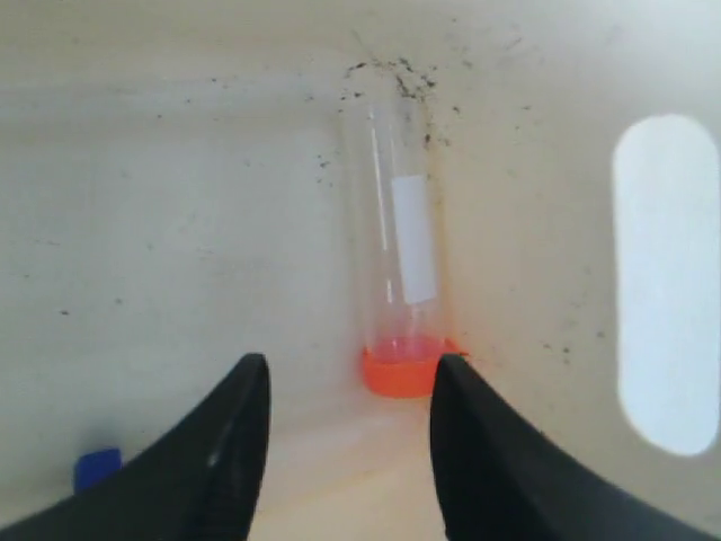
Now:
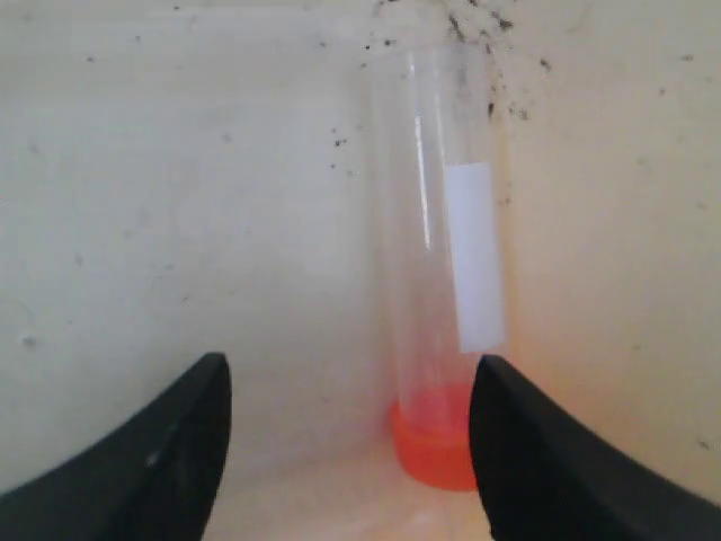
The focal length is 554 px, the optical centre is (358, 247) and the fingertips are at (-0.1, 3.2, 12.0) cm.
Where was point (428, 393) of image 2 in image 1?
[386, 336]
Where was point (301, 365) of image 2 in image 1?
[299, 321]
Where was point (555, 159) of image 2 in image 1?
[468, 170]
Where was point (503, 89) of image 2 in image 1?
[433, 125]
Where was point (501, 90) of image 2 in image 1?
[433, 126]
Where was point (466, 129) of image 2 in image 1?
[411, 152]
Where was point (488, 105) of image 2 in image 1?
[425, 136]
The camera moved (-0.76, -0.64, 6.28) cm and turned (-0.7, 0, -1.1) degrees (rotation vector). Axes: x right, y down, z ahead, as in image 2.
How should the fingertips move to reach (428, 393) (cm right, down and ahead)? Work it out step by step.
Match in image 1: (386, 336)
Lens distortion: small
Corrected for the turn = (386, 336) rotated by (0.7, 0, 1.1) degrees = (384, 330)
Shift in y = 330 − 393 = -63 px
Pixels from centre = 330 − 247 = 83 px
Depth = (focal length × move down − pixels from centre × move ahead) ÷ shift = (554 × (-0.64) − 83 × 6.28) ÷ (-63) = (-354.56 − 521.24) ÷ (-63) = -875.8 ÷ (-63) = 13.9 cm
Right of the camera = (x − centre x) × depth ÷ focal length = (428 − 358) × 13.9 ÷ 554 = 1.8 cm
Down from the camera = (y − centre y) × depth ÷ focal length = (393 − 247) × 13.9 ÷ 554 = 3.7 cm
From the fingertips = (right, down, depth) − fingertips = (1.8, 3.7, 13.9) − (-0.1, 3.2, 12.0) = (1.9, 0.5, 1.9) cm
Would the fingertips close on that exact spot? no
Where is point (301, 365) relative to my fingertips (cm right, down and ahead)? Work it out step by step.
Match in image 1: (299, 321)
Lens distortion: small
Corrected for the turn = (299, 321) rotated by (0.7, 0, 1.1) degrees = (298, 313)
Shift in y = 313 − 365 = -52 px
Pixels from centre = 313 − 247 = 66 px
Depth = (focal length × move down − pixels from centre × move ahead) ÷ shift = (554 × (-0.64) − 66 × 6.28) ÷ (-52) = (-354.56 − 414.48) ÷ (-52) = -769.04 ÷ (-52) = 14.8 cm
Right of the camera = (x − centre x) × depth ÷ focal length = (301 − 358) × 14.8 ÷ 554 = -1.5 cm
Down from the camera = (y − centre y) × depth ÷ focal length = (365 − 247) × 14.8 ÷ 554 = 3.2 cm
From the fingertips = (right, down, depth) − fingertips = (-1.5, 3.2, 14.8) − (-0.1, 3.2, 12.0) = (-1.4, 0.0, 2.8) cm
Would the fingertips close on that exact spot? no
